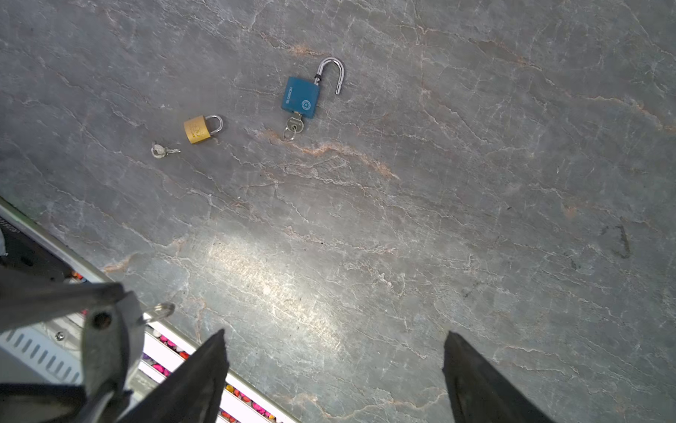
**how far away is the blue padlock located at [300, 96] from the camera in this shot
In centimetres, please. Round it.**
Roughly 28 centimetres.

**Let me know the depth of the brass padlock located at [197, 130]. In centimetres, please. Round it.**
Roughly 28 centimetres from the viewpoint.

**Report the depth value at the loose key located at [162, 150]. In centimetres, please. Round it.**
Around 29 centimetres.

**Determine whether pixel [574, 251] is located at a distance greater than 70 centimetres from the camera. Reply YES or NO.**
NO.

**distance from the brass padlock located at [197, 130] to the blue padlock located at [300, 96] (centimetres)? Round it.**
Roughly 12 centimetres in a straight line.

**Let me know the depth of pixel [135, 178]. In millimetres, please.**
Approximately 294 millimetres.

